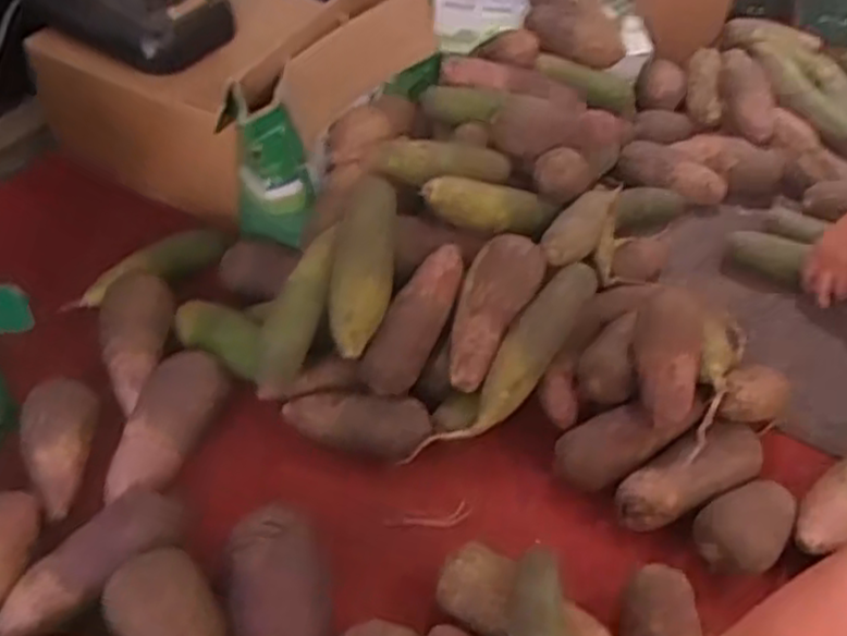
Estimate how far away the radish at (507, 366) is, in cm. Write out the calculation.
Endpoints: (570, 264), (412, 459)
True span ≈ 25.8 cm
Span in pixels = √((570 − 412)² + (459 − 264)²) = 251 px
Focal length ≈ 810 px
Distance from the camera = focal length × true span ÷ span in pixels = 810 × 25.8 ÷ 251 = 83.3 cm
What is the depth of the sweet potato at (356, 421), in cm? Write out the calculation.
Endpoints: (284, 420), (431, 431)
True span ≈ 15.5 cm
Span in pixels = √((431 − 284)² + (431 − 420)²) = 147 px
Distance from the camera = focal length × true span ÷ span in pixels = 810 × 15.5 ÷ 147 = 85.4 cm
